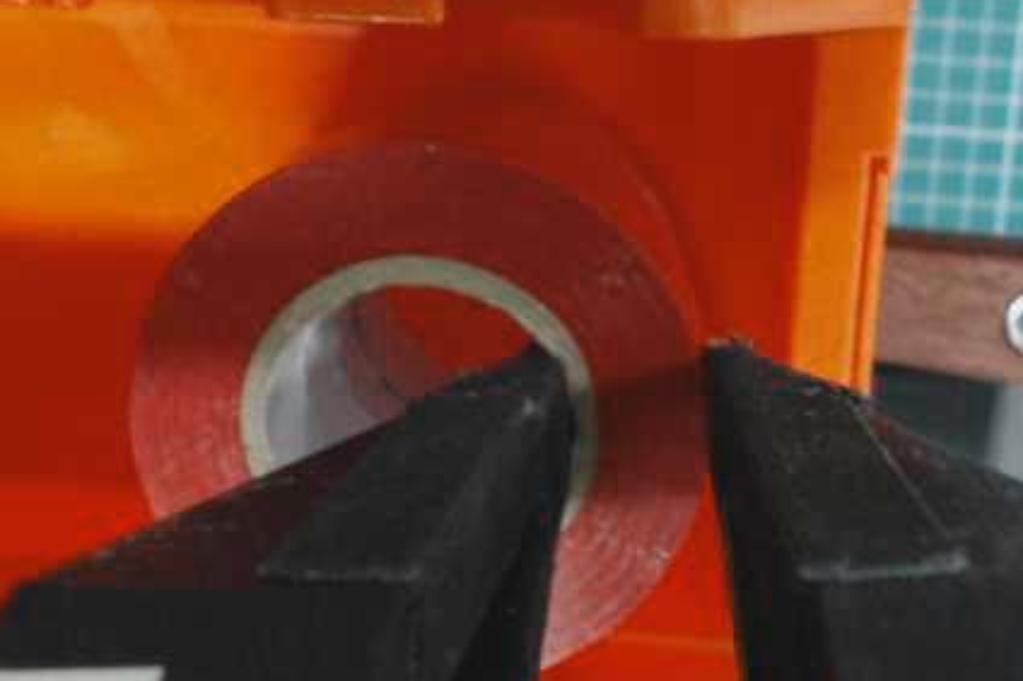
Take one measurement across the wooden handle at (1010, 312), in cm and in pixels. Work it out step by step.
Real span: about 2.4 cm
Edges: (1004, 380), (1018, 240)
Apparent span = sqrt((1018 - 1004)^2 + (380 - 240)^2) = 141 px
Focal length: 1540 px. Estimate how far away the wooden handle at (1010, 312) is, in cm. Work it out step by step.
Distance = focal length * real span / apparent span = 1540 * 2.4 / 141 = 26.2 cm
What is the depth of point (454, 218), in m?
0.15
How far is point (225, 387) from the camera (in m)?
0.15
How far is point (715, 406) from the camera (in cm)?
15.0
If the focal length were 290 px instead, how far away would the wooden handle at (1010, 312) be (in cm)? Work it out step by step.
Distance = focal length * real span / apparent span = 290 * 2.4 / 141 = 4.9 cm
